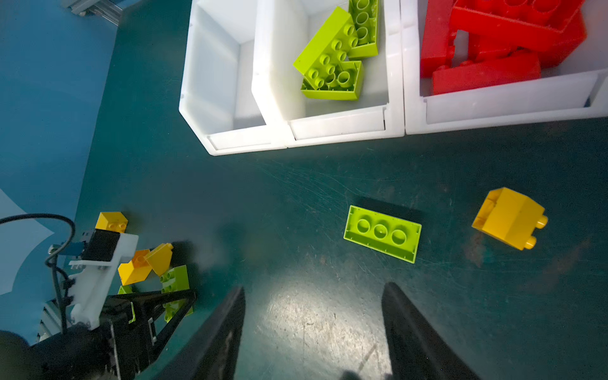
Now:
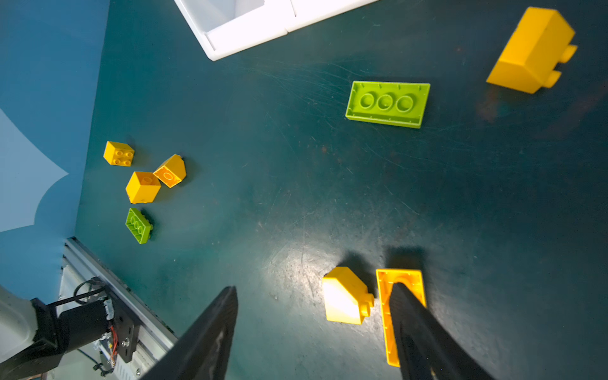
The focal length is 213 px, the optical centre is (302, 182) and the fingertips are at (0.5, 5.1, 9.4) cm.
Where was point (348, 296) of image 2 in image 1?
out of view
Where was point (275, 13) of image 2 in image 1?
[276, 133]
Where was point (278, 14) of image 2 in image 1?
[279, 134]
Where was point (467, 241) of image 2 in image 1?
out of view
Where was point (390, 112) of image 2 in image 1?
[386, 242]
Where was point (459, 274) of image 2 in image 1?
out of view
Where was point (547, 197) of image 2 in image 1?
[533, 350]
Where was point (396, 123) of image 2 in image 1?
[392, 255]
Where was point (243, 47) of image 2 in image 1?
[244, 151]
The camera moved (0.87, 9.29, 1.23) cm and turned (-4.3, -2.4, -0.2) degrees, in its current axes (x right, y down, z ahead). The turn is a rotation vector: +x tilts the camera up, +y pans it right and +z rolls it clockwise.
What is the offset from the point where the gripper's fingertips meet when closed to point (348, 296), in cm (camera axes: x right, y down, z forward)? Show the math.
Match in image 1: out of view, so can't triangulate
Depth by eye ≈ 16.9 cm
Right of the camera ≈ 3.7 cm
Down from the camera ≈ 8.4 cm
From the fingertips = (right, down, depth) - fingertips = (3.7, 8.4, 16.9) - (0.5, 5.1, 9.4) = (3.2, 3.3, 7.5) cm
Between the fingers? no
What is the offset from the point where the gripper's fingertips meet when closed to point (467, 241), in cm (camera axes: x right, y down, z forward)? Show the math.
Match in image 1: out of view, so can't triangulate
Depth by eye ≈ 16.1 cm
Right of the camera ≈ 12.4 cm
Down from the camera ≈ 4.1 cm
From the fingertips = (right, down, depth) - fingertips = (12.4, 4.1, 16.1) - (0.5, 5.1, 9.4) = (11.9, -1.0, 6.7) cm
Between the fingers? no
